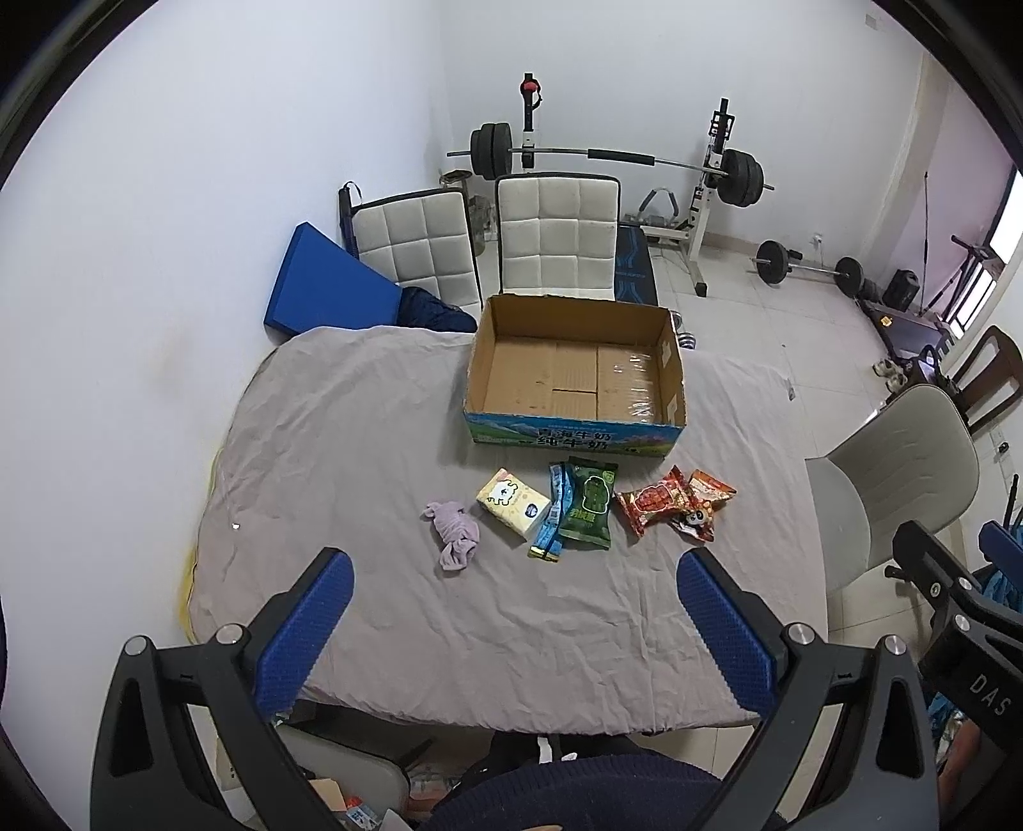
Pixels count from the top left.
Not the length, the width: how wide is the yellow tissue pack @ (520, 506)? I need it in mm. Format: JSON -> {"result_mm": 65}
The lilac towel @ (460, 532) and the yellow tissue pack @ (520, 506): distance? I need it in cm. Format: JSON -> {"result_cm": 9.4}
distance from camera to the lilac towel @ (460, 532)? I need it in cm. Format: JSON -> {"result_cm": 53.1}
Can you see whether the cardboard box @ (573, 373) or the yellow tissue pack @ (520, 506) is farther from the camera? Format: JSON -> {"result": "cardboard box"}
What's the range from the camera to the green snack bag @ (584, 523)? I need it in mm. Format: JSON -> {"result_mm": 544}
